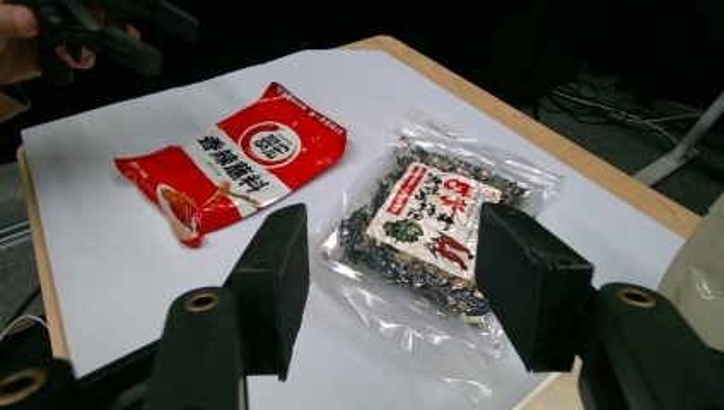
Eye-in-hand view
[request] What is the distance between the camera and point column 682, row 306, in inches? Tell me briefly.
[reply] Measured from the camera, point column 682, row 306 is 9.2 in away.
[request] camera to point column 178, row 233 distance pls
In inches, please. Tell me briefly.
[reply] Measured from the camera, point column 178, row 233 is 13.4 in away.
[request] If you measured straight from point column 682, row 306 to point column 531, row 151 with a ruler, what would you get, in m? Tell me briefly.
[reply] Taking depth into account, point column 682, row 306 and point column 531, row 151 are 0.253 m apart.
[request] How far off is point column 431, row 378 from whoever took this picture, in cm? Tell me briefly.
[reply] The z-distance from the camera to point column 431, row 378 is 27.0 cm.
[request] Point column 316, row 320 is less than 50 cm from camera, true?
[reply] Yes
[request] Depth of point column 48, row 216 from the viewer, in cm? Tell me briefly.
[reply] The distance from the camera to point column 48, row 216 is 36.1 cm.
